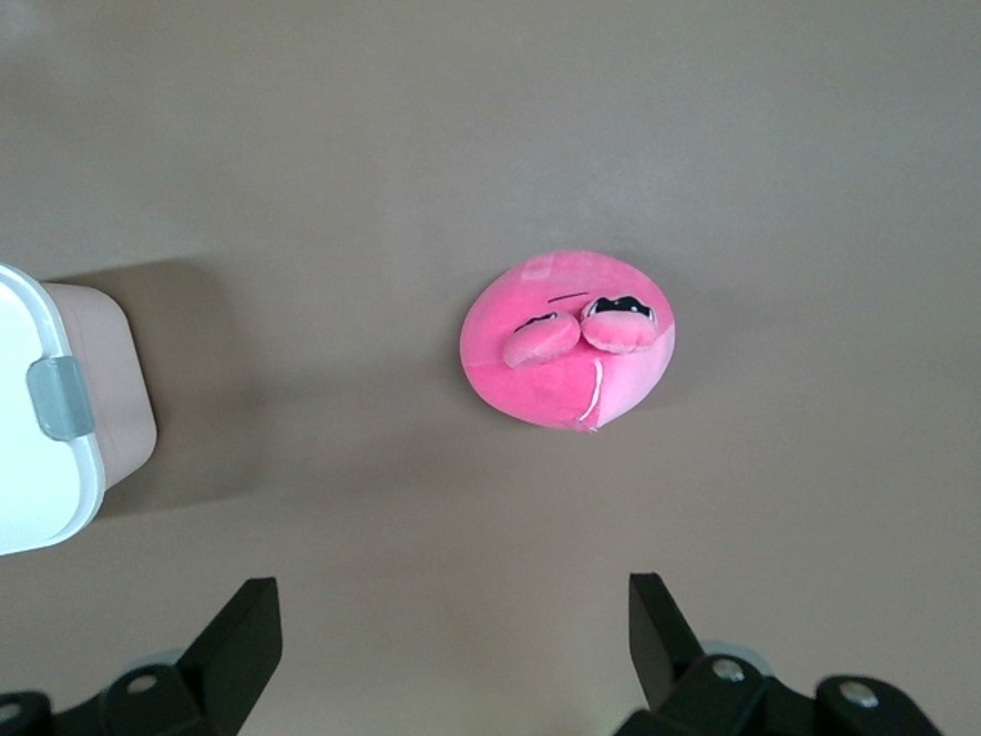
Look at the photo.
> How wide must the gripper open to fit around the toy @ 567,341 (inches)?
Probably around 6.9 inches.
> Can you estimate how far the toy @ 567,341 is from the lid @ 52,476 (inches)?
Straight line: 16.9 inches.
